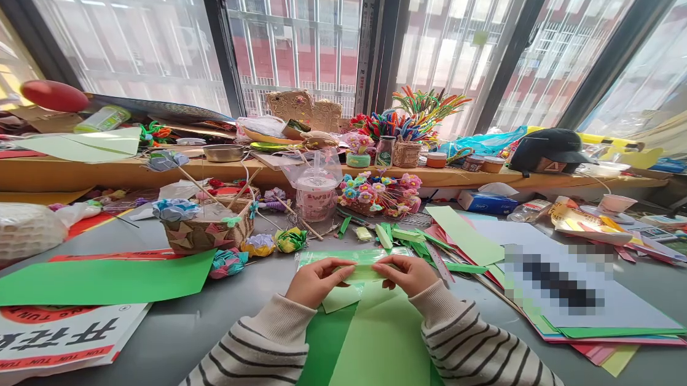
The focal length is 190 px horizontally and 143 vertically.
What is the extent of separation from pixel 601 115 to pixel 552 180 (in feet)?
3.112

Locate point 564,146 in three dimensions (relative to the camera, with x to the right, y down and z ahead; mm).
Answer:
(729, -206, 552)

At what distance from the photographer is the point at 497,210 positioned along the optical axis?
571mm

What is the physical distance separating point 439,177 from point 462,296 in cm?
40.7

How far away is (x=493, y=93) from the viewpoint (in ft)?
3.170

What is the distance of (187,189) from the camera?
20.35 inches

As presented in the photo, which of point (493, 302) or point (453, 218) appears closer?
point (493, 302)

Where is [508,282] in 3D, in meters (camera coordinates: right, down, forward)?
(0.311, 0.223, 0.345)

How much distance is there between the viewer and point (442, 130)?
1.038 m

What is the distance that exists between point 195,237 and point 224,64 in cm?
104.7

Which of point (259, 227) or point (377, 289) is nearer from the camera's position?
point (377, 289)

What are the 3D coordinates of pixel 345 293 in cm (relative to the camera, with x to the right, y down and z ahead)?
(0.5, 19.8, 30.4)

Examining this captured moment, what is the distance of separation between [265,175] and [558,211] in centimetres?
93.6

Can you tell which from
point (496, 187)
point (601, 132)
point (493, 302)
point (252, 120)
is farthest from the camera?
point (601, 132)

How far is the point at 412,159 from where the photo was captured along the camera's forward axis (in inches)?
22.59

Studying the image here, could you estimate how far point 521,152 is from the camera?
0.603 meters

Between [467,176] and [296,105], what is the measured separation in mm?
943

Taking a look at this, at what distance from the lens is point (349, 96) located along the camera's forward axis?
40.17 inches

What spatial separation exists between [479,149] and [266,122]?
79.1cm

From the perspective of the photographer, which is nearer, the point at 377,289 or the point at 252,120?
the point at 377,289

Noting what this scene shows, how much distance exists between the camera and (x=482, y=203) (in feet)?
1.878

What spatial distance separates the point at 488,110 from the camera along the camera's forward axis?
1016 mm

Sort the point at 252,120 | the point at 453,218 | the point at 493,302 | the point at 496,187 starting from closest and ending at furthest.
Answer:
the point at 493,302, the point at 453,218, the point at 496,187, the point at 252,120
